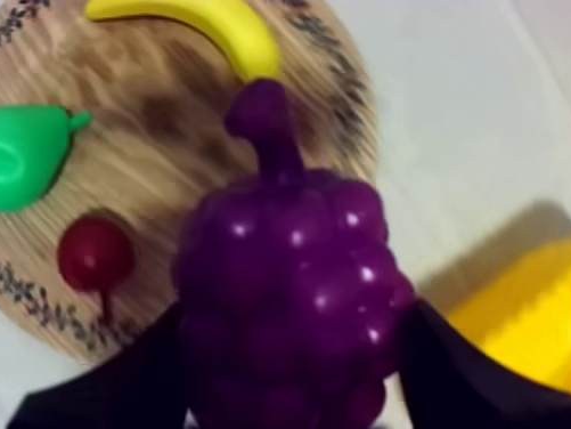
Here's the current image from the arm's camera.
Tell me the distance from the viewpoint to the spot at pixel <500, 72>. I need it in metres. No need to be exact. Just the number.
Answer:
0.33
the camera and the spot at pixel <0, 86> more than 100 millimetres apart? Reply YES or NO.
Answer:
YES.
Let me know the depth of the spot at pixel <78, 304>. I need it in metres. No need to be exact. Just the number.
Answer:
0.26
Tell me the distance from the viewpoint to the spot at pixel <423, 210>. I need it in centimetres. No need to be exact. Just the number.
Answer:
31
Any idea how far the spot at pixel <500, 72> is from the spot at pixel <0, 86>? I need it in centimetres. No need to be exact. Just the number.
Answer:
39
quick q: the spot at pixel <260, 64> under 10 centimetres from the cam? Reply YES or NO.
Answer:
NO.
